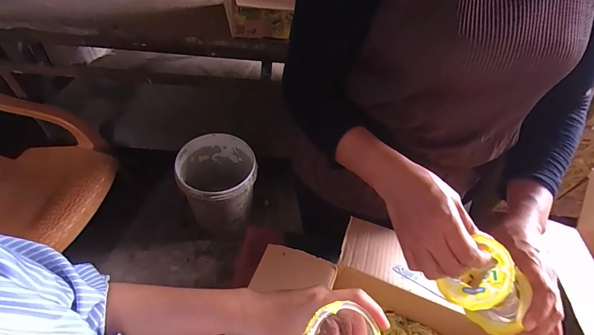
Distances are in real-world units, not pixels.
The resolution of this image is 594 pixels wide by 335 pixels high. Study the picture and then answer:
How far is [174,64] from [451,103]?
70.20 inches

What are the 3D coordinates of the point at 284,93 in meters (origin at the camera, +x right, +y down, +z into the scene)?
(-0.045, -0.271, 1.109)

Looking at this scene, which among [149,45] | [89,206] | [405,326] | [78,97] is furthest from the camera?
[78,97]

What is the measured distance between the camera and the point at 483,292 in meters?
0.293

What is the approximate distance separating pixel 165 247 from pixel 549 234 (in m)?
1.344

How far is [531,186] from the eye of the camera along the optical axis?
1.390 feet

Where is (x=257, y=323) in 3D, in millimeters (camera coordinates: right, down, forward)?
(-37, 147, 287)

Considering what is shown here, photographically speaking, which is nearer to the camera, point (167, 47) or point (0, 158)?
point (167, 47)

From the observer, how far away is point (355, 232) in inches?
21.71

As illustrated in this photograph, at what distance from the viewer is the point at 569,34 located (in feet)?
1.174

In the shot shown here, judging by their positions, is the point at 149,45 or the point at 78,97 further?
the point at 78,97

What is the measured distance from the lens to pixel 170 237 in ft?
4.488

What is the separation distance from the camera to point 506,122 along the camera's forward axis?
1.344ft

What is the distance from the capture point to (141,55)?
1.713 meters

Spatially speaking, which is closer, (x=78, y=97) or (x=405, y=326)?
(x=405, y=326)

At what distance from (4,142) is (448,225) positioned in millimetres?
1542

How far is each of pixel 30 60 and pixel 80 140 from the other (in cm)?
30.6

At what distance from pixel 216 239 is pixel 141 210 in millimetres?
360

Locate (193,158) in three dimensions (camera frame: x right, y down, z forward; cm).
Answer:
(-44.4, -4.1, 129.6)

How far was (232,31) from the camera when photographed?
3.005 feet

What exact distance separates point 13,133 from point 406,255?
4.887ft

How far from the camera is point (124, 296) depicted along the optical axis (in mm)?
331

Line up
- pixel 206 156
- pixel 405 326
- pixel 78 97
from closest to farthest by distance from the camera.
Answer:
pixel 405 326
pixel 206 156
pixel 78 97
